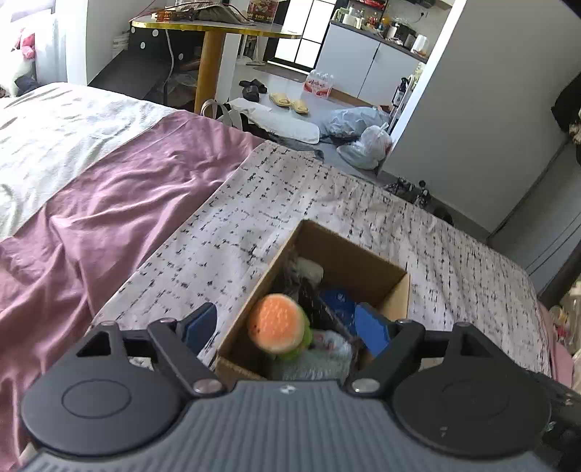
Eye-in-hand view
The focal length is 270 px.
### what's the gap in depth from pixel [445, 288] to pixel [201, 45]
The extra depth of pixel [201, 45] over pixel [445, 288] is 65.9 centimeters.

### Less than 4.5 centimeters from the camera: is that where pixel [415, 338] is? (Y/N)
N

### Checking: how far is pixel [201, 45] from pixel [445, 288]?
The distance of pixel [201, 45] from pixel [445, 288] is about 149.7 centimeters.

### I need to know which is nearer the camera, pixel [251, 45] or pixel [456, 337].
Weighing pixel [251, 45] against pixel [456, 337] for camera distance, the nearer is pixel [456, 337].

